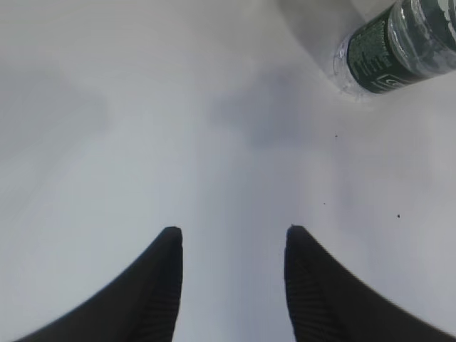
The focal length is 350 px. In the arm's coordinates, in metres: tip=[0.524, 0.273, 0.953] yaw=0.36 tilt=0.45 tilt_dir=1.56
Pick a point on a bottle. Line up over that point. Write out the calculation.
Bottle: at (404, 48)
Going straight down, the gripper lands at: (194, 207)
Offset right in the image ≈ 0.127 m
Offset up in the image ≈ 0.109 m
Image right, in the arm's axes = (cos(yaw), sin(yaw)) = (cos(0.36), sin(0.36)) = (0.936, 0.352)
Image up, in the arm's axes = (-sin(yaw), cos(yaw)) = (-0.352, 0.936)
Move = offset right * image right + offset up * image up = 0.127 * (0.936, 0.352) + 0.109 * (-0.352, 0.936) = (0.081, 0.147) m
New position = tip + move = (0.524, 0.273) + (0.081, 0.147) = (0.605, 0.420) m
Length of the move = sqrt(0.081^2 + 0.147^2) = 0.168 m
Already lined up (within 0.02 m)? 0.168 >= 0.02, so no
